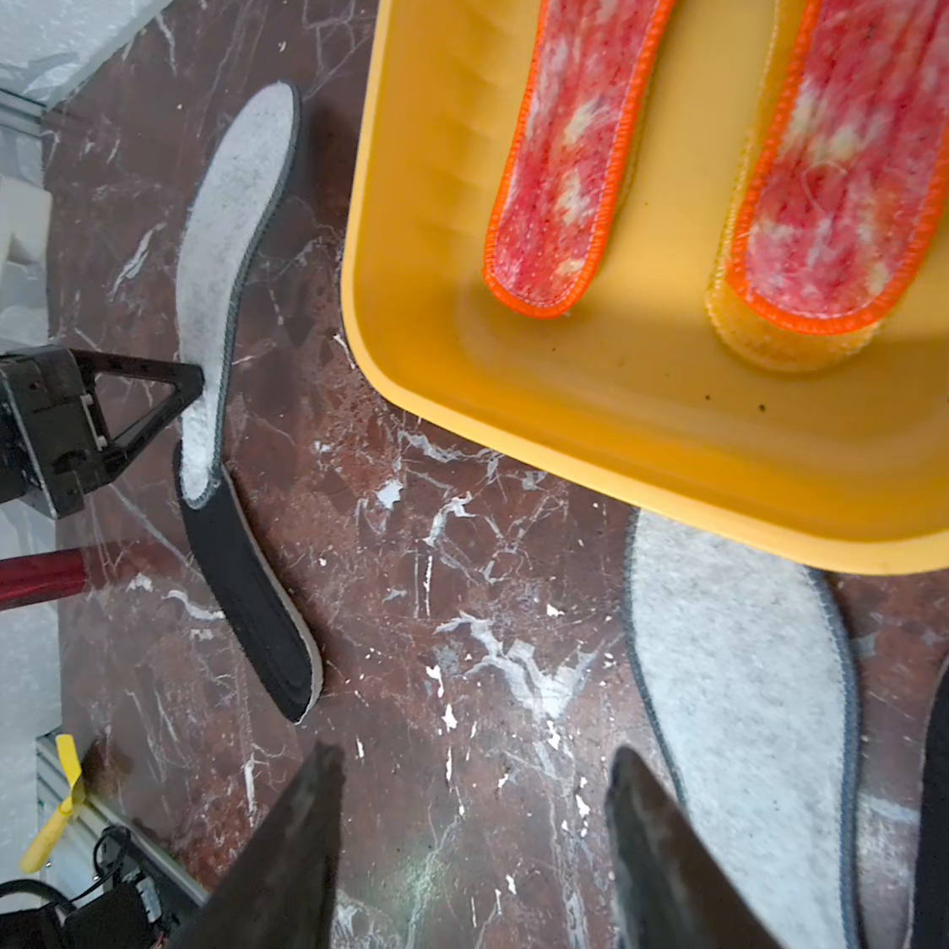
the yellow-orange insole @ (780, 344) position wrt fingertips:
Right by 11.2 cm, up by 2.6 cm, forward by 13.8 cm.
